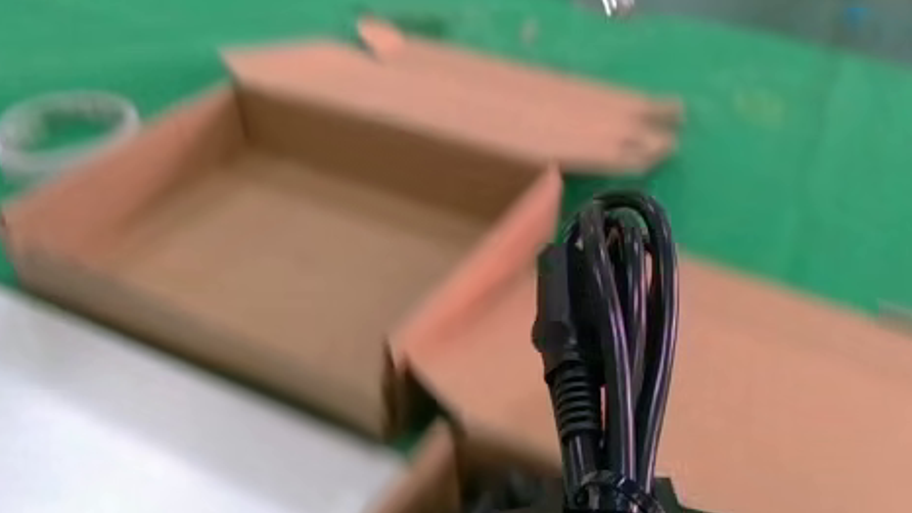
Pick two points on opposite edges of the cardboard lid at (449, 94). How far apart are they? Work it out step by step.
Actual span ≈ 32.5 cm
Opposite edges: (257, 47), (672, 149)
Span in the image = √((672 − 257)² + (149 − 47)²) = 427 px
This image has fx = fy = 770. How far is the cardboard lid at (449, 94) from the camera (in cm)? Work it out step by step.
Distance = focal length × actual span ÷ span in the image = 770 × 32.5 ÷ 427 = 58.6 cm
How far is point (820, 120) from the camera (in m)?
0.647
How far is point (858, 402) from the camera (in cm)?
37.9
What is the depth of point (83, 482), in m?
0.320
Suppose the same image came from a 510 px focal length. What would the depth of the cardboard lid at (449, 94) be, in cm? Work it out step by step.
Distance = focal length × actual span ÷ span in the image = 510 × 32.5 ÷ 427 = 38.8 cm
